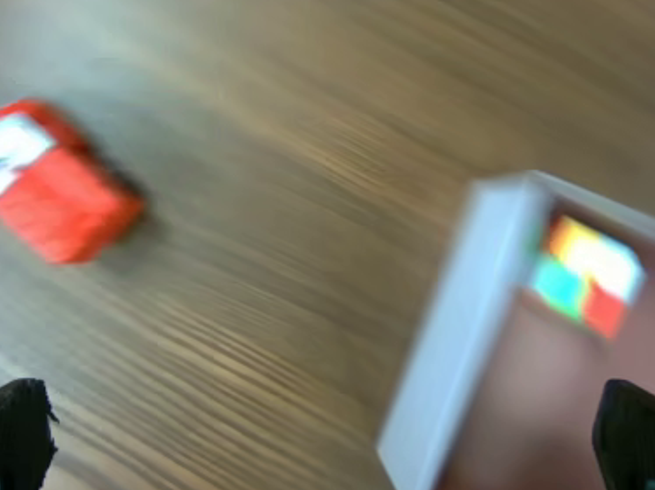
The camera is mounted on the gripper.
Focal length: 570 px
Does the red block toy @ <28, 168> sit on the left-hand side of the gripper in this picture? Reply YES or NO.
YES
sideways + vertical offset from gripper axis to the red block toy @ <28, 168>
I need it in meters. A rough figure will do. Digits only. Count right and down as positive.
[-0.16, 0.04]
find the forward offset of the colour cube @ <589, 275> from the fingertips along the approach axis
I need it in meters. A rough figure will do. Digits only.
0.21
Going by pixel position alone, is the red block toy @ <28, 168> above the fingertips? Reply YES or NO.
YES
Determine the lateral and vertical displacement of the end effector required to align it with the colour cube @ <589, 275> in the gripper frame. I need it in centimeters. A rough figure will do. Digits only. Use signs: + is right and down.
[16, 11]
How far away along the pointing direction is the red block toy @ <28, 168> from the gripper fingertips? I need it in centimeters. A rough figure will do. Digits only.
20
